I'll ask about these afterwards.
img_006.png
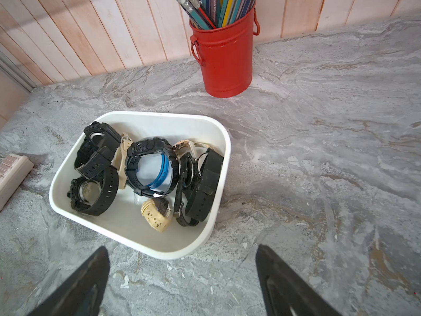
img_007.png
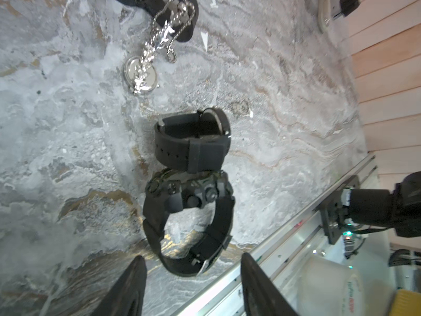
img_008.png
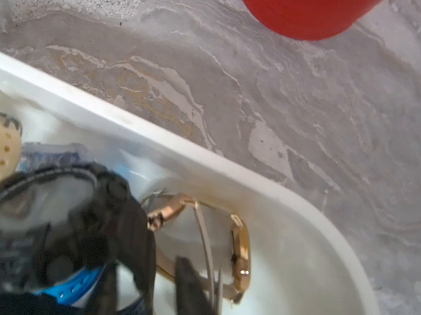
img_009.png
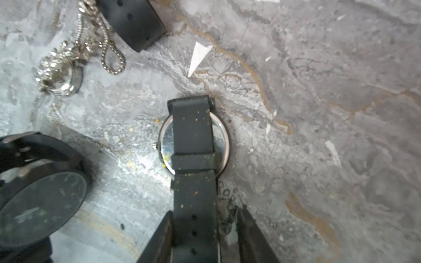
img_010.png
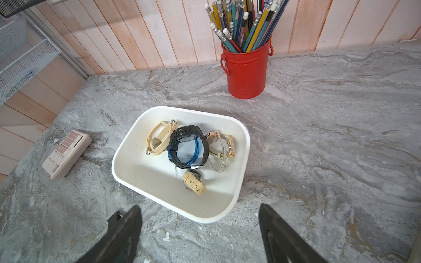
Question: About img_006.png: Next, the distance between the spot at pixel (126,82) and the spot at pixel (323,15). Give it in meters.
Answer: 0.459

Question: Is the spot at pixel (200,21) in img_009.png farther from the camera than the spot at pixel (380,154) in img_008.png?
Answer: No.

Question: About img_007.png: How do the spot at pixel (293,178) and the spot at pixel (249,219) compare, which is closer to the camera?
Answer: spot at pixel (249,219)

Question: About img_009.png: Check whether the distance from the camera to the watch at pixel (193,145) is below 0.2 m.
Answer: Yes.

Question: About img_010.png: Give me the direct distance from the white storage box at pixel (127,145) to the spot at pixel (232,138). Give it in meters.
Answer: 0.221

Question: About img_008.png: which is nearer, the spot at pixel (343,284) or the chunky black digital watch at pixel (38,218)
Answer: chunky black digital watch at pixel (38,218)

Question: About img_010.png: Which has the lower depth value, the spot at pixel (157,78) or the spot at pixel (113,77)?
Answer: spot at pixel (157,78)

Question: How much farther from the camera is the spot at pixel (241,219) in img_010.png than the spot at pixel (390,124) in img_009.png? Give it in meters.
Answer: 0.155

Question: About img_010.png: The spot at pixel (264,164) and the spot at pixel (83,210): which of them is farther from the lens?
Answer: spot at pixel (83,210)

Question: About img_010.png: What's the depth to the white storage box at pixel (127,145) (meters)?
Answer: 0.315

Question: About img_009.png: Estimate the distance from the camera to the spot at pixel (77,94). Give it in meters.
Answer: 0.122

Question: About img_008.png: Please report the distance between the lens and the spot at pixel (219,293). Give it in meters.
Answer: 0.142

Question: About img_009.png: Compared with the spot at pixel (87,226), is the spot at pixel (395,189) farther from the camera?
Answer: No.

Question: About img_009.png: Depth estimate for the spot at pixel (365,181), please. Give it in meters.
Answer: 0.091

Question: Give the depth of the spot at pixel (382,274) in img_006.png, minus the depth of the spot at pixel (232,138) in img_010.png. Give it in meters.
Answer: -0.096

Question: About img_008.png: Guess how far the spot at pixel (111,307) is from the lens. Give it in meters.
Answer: 0.075

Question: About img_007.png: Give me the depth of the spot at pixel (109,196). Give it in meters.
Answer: 0.116

